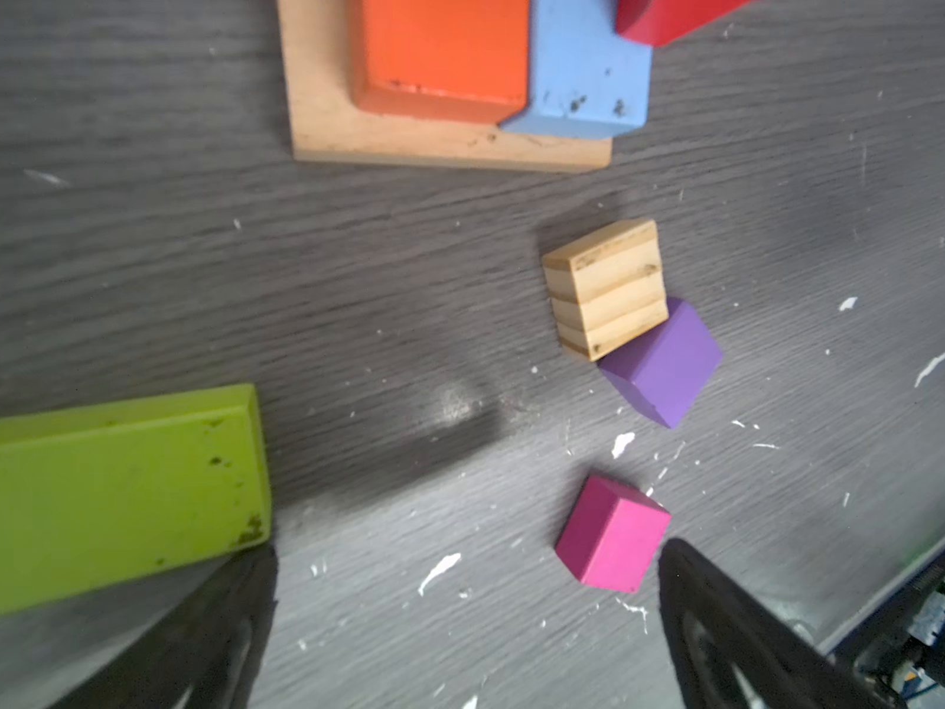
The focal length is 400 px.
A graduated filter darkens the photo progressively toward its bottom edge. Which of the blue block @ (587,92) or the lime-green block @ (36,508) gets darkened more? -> the lime-green block
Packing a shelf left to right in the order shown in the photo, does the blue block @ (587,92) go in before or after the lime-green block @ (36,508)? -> after
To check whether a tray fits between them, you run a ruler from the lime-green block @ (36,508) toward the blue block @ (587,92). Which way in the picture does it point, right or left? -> right
